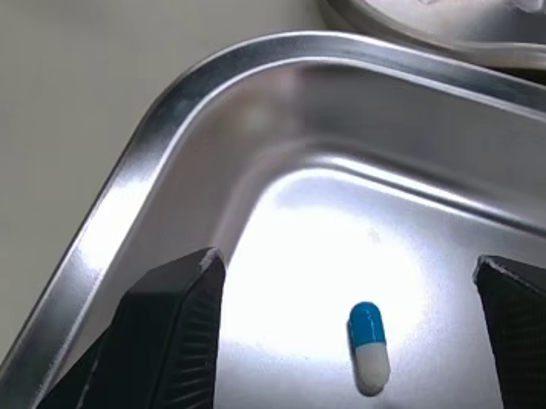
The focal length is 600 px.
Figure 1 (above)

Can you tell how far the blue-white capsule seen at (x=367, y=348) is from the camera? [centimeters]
13.2 centimetres
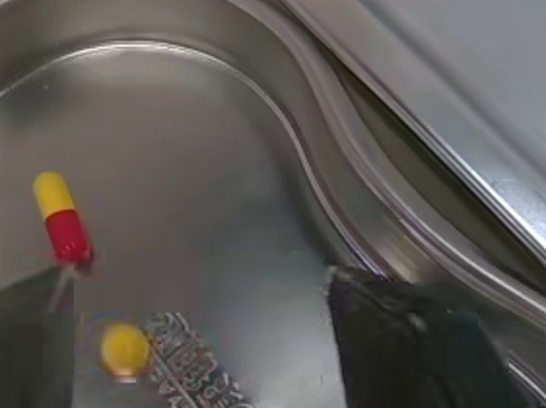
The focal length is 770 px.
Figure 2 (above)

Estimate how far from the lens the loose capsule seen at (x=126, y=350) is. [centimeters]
15.4 centimetres
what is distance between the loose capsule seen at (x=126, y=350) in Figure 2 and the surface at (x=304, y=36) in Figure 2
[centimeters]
7.3 centimetres
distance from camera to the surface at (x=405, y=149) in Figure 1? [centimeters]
15.5 centimetres
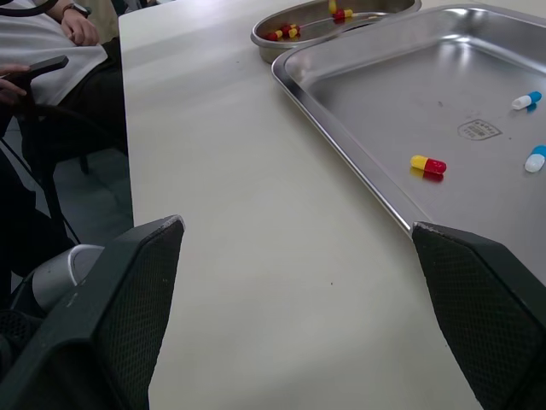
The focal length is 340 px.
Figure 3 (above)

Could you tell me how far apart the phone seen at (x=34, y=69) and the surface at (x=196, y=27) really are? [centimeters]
66.5 centimetres
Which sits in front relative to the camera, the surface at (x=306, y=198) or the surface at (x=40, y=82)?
the surface at (x=306, y=198)
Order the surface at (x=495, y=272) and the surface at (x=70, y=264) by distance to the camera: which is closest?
the surface at (x=495, y=272)
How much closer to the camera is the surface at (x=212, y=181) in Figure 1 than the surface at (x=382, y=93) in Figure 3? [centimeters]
11.8 centimetres
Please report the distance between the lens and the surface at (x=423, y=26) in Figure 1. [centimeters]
18.4 centimetres
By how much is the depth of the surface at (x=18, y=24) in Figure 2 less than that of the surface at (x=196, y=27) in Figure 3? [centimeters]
28.2 centimetres
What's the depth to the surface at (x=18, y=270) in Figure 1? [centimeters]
14.7 centimetres
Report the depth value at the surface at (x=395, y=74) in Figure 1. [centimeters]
14.4 centimetres
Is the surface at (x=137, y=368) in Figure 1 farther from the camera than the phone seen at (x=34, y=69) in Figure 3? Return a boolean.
false
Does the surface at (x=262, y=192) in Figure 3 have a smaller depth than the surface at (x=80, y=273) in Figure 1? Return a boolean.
false
